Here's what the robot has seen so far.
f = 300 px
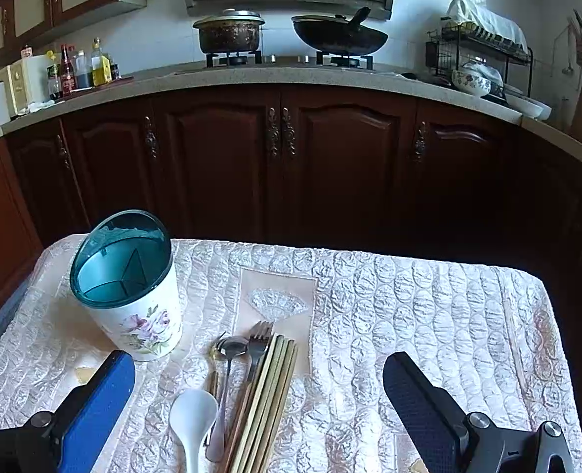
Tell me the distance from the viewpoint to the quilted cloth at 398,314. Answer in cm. 36.5
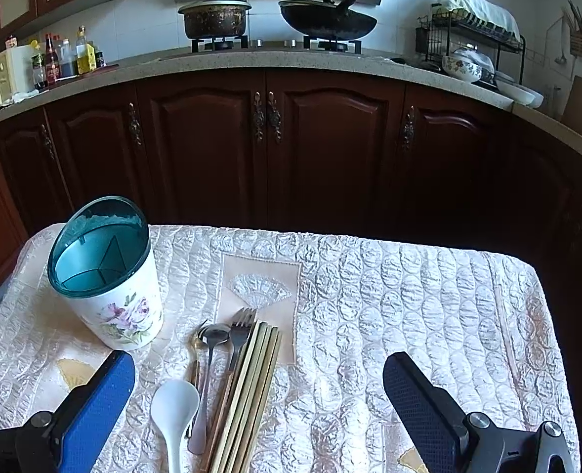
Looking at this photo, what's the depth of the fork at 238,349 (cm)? 30.8
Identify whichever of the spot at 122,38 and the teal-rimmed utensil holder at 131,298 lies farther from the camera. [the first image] spot at 122,38
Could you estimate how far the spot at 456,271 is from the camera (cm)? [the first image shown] 38.9
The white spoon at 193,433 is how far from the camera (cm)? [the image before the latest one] 23.9
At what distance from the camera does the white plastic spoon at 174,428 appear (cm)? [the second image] 22.9
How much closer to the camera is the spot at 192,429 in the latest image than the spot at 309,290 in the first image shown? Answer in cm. 15.3
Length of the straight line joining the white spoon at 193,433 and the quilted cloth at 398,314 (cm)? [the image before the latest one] 27.9
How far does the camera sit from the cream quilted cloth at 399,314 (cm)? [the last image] 35.1
